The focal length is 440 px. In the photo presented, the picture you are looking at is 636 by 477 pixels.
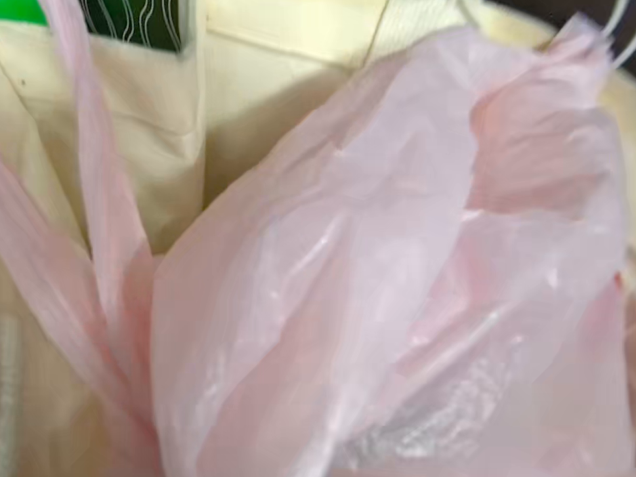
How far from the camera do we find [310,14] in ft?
0.548

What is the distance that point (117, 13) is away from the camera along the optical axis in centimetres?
39.5

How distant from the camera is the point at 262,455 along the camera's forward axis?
0.249 feet

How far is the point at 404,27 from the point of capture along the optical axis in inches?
6.79

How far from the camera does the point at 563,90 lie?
0.149 m

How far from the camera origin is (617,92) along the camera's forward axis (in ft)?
0.519

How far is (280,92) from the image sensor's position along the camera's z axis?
184mm

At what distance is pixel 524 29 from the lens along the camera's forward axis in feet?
0.555

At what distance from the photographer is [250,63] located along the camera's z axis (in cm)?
17.8
